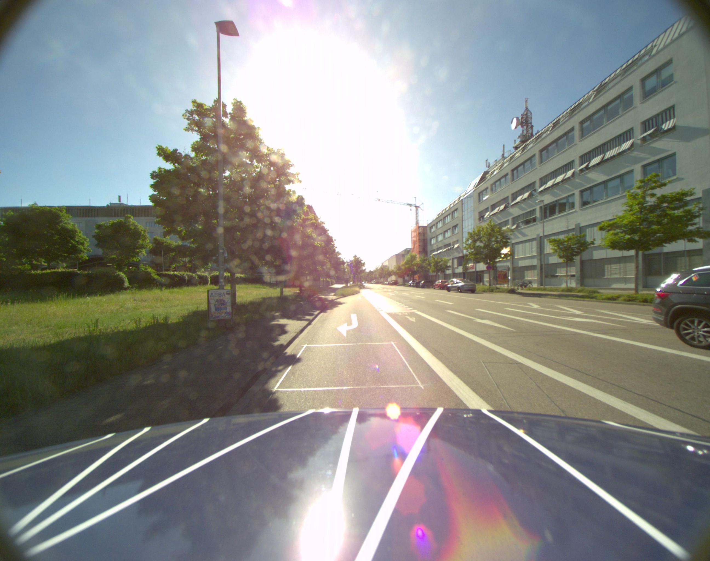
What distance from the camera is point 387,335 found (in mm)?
7626

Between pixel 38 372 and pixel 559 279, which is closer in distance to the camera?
pixel 38 372

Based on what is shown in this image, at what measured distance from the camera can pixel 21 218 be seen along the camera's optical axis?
23516mm

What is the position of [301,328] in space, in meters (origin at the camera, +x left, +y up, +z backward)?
(1.89, -1.55, -8.57)

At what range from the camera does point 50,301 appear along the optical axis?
17261 millimetres

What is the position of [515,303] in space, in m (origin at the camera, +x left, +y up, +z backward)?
(-10.08, -1.25, -15.77)

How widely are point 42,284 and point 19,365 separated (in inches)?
1094

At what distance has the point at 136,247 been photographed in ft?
86.9

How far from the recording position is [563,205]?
101ft

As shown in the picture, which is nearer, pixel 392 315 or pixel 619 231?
pixel 392 315

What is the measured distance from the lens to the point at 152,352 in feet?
16.2

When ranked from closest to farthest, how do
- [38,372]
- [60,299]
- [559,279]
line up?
[38,372], [60,299], [559,279]

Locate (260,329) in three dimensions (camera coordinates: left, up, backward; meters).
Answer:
(3.17, -1.53, -8.21)

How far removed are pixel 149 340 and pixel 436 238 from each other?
70262 mm

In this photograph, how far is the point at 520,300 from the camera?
59.1 ft

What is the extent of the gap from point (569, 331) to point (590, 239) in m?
25.1

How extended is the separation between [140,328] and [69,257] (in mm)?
29305

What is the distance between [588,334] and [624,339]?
68cm

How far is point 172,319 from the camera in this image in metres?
10.2

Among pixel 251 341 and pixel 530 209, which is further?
pixel 530 209

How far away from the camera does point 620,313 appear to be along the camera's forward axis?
10.7 metres

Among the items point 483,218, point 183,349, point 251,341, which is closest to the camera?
point 183,349

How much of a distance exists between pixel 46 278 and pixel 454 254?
61098mm
